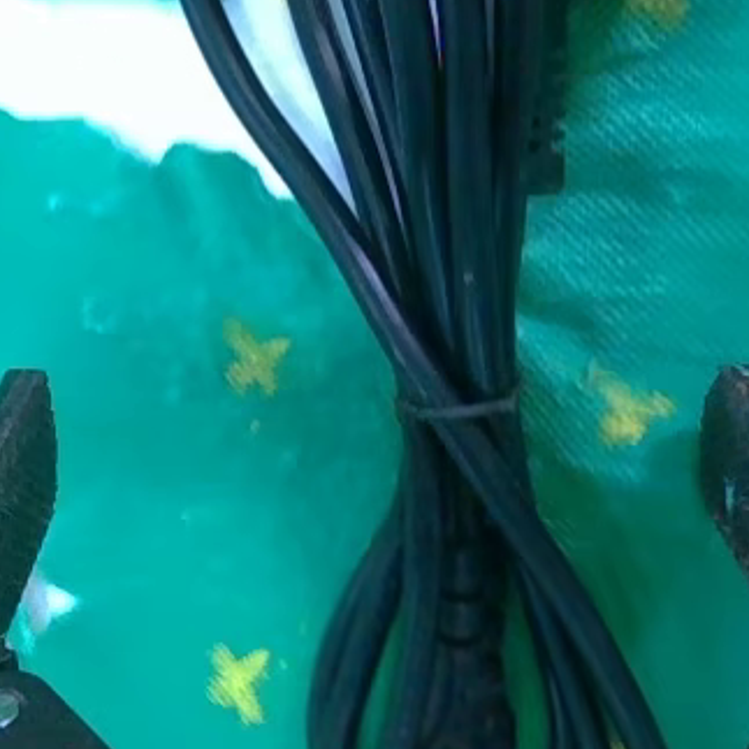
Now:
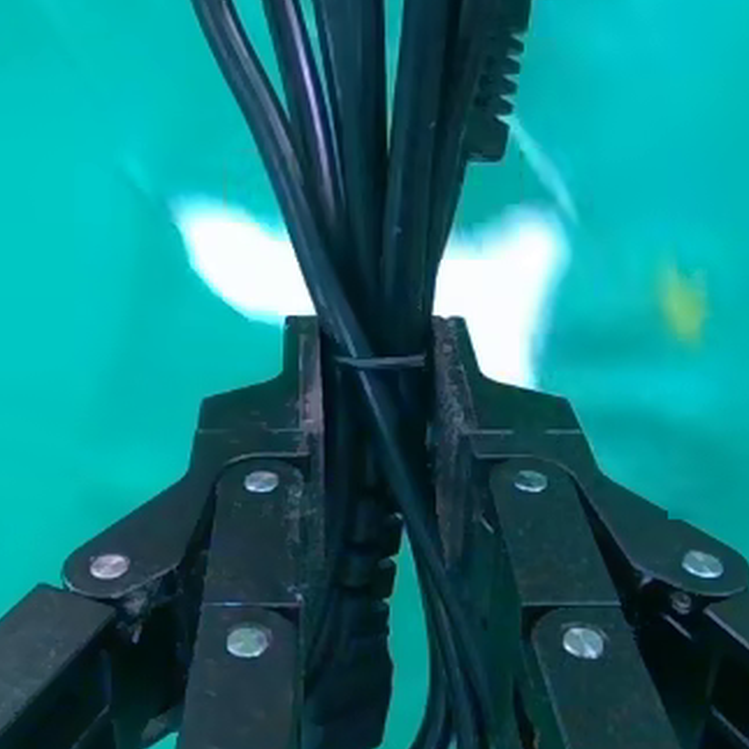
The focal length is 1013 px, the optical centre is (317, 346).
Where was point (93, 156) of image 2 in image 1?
out of view
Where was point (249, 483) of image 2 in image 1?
on the gripper
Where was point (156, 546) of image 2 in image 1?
on the gripper
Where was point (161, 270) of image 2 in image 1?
out of view
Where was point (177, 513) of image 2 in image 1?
on the gripper
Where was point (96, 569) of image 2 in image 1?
on the gripper
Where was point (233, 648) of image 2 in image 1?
on the gripper
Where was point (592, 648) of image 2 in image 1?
on the gripper
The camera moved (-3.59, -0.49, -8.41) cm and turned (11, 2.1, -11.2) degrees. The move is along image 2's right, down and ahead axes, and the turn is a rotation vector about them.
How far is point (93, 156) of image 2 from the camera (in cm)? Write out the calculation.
Match in image 1: out of view, so can't triangulate
Estimated depth ≈ 29.8 cm
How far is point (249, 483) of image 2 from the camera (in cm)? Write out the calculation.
Match in image 1: it moves with the camera, so can't triangulate
Estimated depth ≈ 11.9 cm
